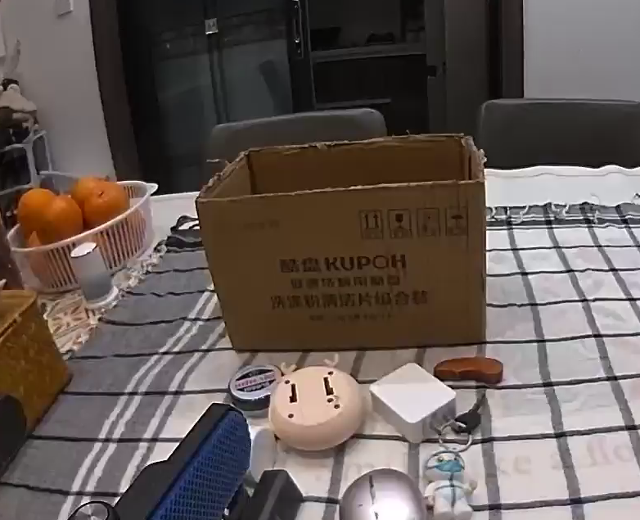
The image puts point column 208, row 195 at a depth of 0.427 m.
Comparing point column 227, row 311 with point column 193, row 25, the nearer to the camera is point column 227, row 311.
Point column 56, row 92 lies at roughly 1.828 m from the camera.
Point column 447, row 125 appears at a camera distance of 1.842 m.
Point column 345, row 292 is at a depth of 0.412 m.
